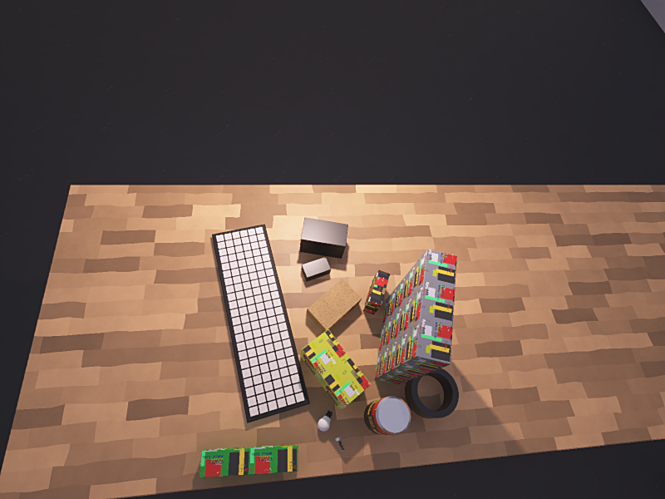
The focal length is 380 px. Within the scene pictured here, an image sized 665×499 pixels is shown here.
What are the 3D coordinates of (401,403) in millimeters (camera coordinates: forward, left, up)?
(706, -127, -285)

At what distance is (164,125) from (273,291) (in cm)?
140.1

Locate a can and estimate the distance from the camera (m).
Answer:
[387,416], 0.694 m

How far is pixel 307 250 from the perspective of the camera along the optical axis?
93.3 centimetres

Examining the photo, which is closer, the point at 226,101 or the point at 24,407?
the point at 24,407

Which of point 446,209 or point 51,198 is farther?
point 51,198

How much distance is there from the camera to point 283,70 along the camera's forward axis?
213.5 centimetres

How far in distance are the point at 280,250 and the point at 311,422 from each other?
394 mm

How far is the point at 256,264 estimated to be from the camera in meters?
0.904

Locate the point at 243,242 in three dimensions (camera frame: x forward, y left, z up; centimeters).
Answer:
(92.0, 21.4, 1.7)

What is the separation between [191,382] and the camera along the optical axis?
2.594 ft

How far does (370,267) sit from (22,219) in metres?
1.533

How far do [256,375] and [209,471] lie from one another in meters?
0.186

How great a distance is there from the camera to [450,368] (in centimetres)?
86.8

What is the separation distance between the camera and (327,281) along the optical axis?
36.27 inches

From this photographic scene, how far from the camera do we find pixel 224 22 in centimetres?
224.6

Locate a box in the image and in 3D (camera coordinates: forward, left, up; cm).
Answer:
(376, 292), at (84.5, -9.8, -9.5)

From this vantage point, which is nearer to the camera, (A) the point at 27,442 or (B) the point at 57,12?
(A) the point at 27,442

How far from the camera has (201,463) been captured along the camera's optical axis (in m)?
0.700
